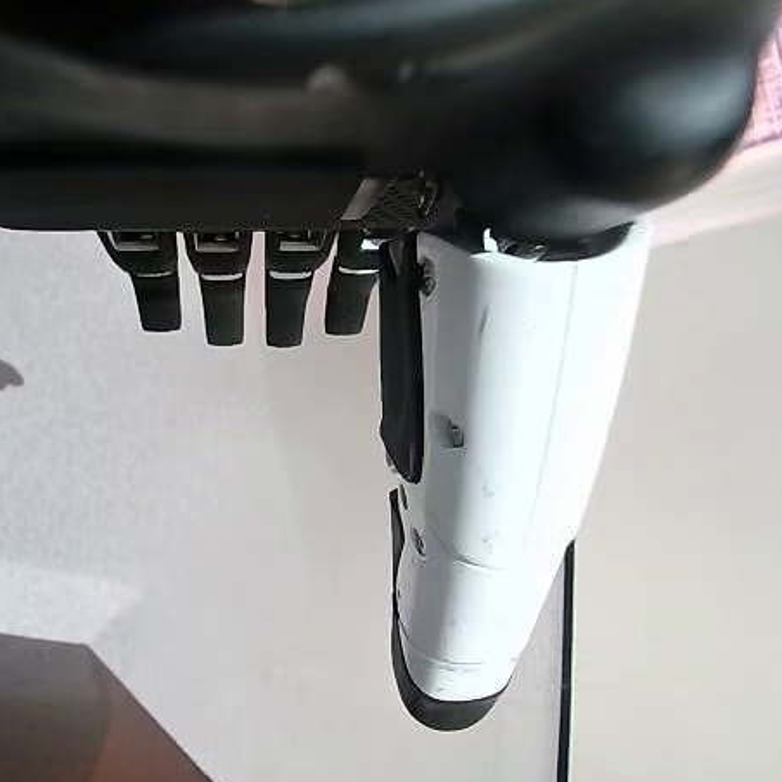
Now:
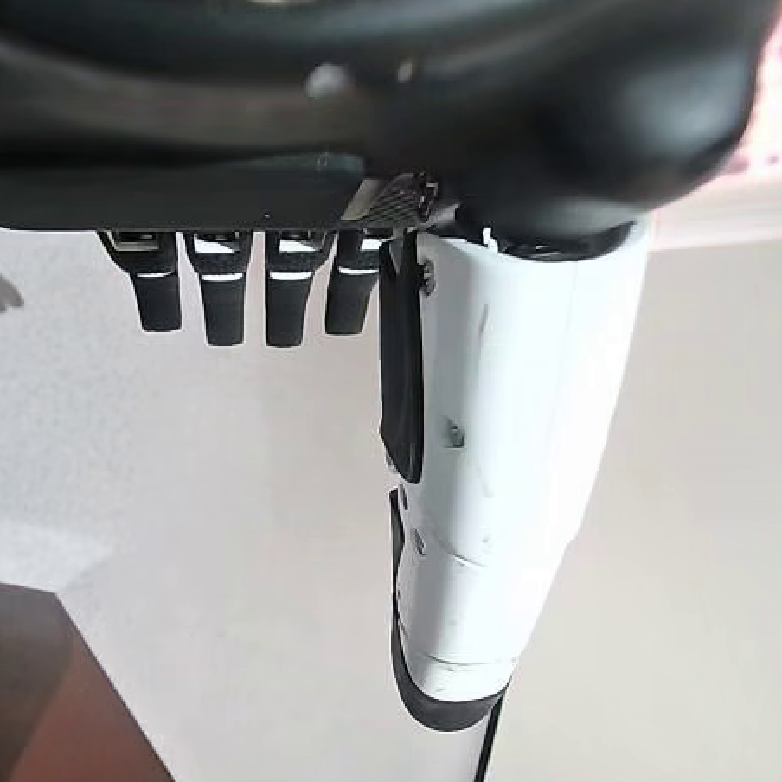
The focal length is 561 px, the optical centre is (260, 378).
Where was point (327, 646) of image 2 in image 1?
[377, 682]
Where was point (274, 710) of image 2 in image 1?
[330, 760]
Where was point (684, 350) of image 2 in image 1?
[681, 338]
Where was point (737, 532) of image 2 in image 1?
[774, 510]
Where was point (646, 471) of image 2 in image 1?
[668, 462]
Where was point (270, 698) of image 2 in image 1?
[325, 746]
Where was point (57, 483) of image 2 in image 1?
[77, 525]
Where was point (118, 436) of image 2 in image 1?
[135, 471]
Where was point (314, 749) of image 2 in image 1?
out of view
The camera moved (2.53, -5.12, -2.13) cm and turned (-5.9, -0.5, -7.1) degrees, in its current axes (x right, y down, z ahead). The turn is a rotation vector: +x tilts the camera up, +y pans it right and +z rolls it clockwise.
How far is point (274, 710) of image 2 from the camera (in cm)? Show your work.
Match in image 1: (330, 760)
Lens distortion: small
With the camera's turn undone = (330, 760) rotated by (5.9, 0.5, 7.1) degrees = (289, 687)
Parallax in y = 687 - 710 = -23 px
Pixels from centre = 687 - 378 = 309 px
Depth = (focal length * move down - pixels from centre * move ahead) / parallax = (561 * (-5.12) - 309 * (-2.13)) / (-23) = (-2872.32 - (-658.17)) / (-23) = -2214.15 / (-23) = 96.3 cm
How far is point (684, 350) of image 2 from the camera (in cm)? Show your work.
Match in image 1: (681, 338)
Lens distortion: small
With the camera's turn undone = (681, 338) rotated by (5.9, 0.5, 7.1) degrees = (697, 333)
Parallax in y = 333 - 350 = -17 px
Pixels from centre = 333 - 378 = -45 px
Depth = (focal length * move down - pixels from centre * move ahead) / parallax = (561 * (-5.12) - (-45) * (-2.13)) / (-17) = (-2872.32 - 95.85) / (-17) = -2968.17 / (-17) = 174.6 cm
